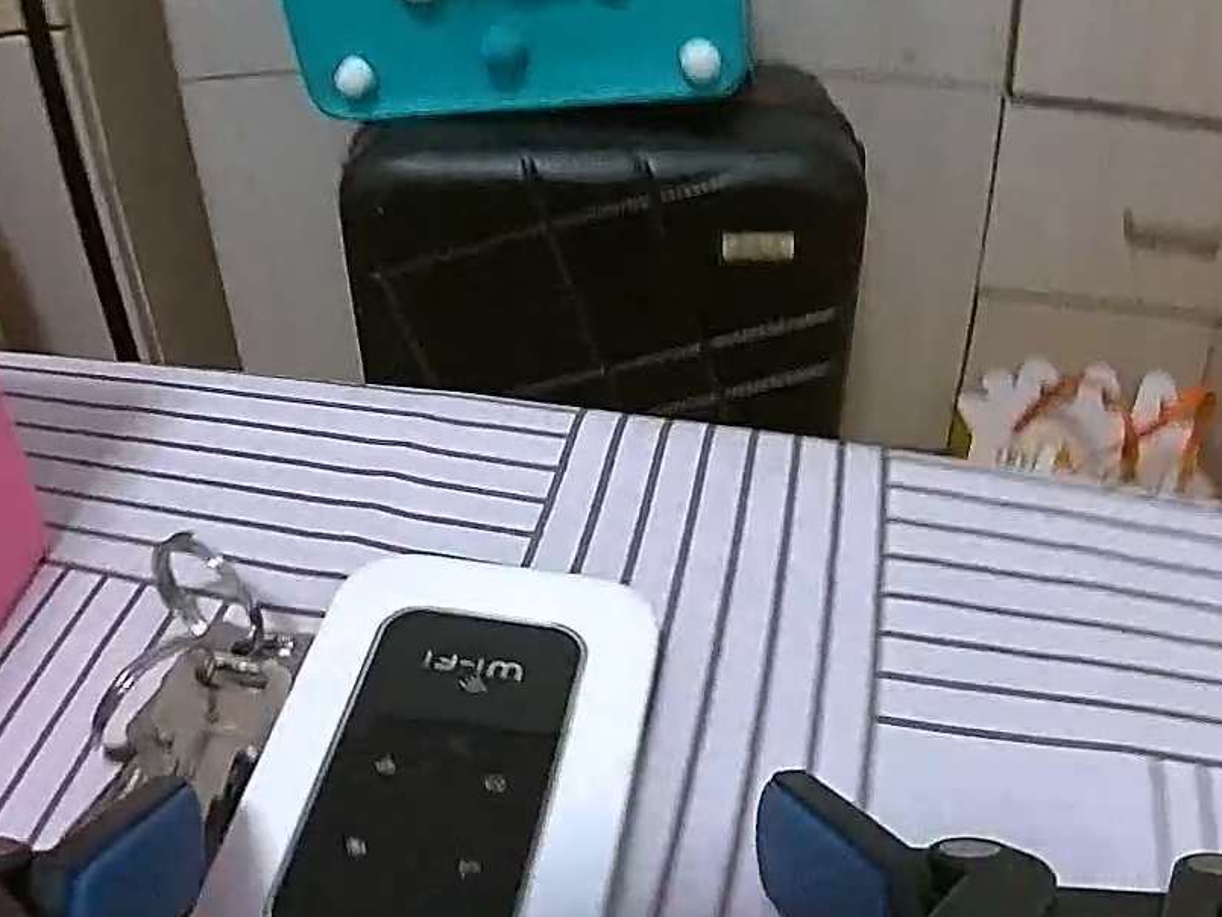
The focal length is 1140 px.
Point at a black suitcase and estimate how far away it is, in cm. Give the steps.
Position in the image: (638, 258)
Edge pixels: (340, 195), (860, 257)
Apparent size = sqrt((860 - 340)^2 + (257 - 195)^2) = 524 px
Real size: about 35.1 cm
Distance from the camera = focal length * real size / apparent size = 1140 * 35.1 / 524 = 76.4 cm
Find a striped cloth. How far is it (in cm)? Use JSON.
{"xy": [1101, 683], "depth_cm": 19.6}
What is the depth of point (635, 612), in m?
0.20
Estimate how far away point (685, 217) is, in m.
0.70
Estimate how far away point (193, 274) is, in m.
1.31
